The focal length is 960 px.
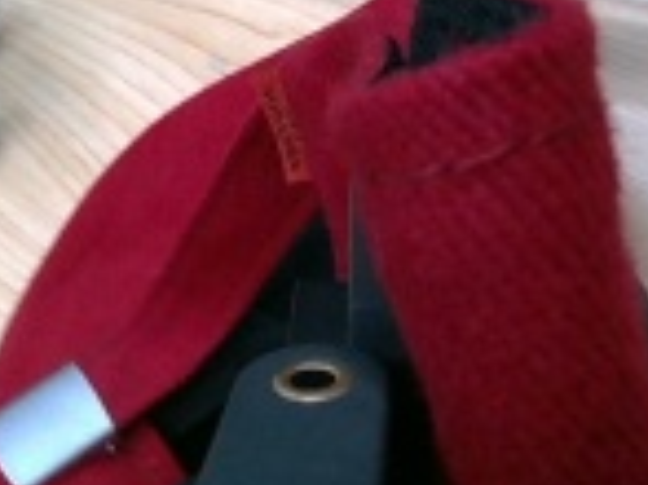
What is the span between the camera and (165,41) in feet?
1.12

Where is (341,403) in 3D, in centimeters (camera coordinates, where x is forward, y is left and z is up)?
(7.6, -0.2, -1.3)

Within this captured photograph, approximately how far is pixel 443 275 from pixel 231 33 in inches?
10.76

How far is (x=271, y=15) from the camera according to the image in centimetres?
32.5

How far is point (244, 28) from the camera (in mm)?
327

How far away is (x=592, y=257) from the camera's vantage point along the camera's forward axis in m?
0.07

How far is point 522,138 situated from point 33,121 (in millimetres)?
309

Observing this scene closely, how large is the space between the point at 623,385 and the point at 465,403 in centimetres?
1.2

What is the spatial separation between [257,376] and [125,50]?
11.35 inches

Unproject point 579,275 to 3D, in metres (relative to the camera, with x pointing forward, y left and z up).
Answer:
(0.066, -0.018, -0.002)

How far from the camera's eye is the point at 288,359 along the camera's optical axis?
0.08m

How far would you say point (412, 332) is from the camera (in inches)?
2.84

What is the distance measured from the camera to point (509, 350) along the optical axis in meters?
0.07

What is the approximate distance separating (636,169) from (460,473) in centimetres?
16.7

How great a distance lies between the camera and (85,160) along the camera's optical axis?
0.32 metres

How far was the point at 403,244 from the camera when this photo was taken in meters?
0.07

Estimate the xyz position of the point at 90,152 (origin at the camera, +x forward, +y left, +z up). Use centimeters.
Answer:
(32.0, 7.6, 3.0)
